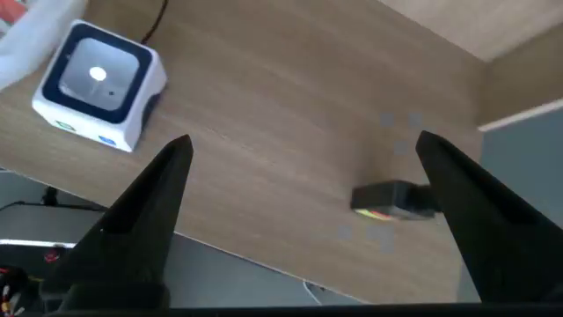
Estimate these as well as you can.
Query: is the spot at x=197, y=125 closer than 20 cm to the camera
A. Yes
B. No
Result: B
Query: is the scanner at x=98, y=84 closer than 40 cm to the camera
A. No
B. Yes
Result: B
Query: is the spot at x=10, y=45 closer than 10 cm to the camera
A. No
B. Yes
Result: A
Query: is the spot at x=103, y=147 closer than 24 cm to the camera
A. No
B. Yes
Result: A
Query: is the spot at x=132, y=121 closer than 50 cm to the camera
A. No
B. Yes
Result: B
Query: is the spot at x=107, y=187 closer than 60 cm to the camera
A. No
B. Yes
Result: B
